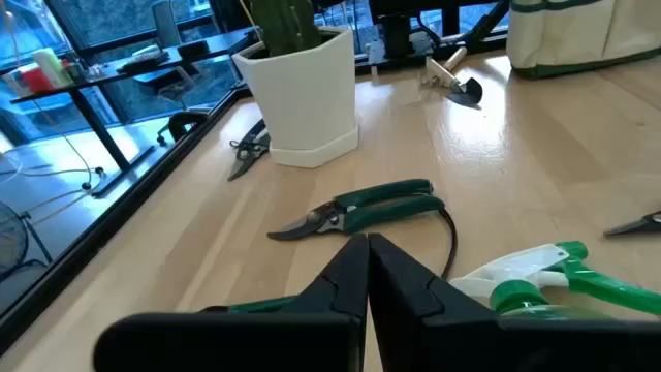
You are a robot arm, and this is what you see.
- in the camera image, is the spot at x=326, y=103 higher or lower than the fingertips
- Higher.
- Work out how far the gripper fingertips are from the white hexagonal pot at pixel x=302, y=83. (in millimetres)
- 282 mm.
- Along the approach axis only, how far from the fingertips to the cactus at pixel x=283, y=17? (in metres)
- 0.300 m.
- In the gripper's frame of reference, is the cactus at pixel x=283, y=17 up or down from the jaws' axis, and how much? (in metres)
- Up by 0.107 m.
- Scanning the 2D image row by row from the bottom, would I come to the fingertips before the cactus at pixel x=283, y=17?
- Yes.
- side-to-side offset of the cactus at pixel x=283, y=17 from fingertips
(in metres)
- Left by 0.065 m.
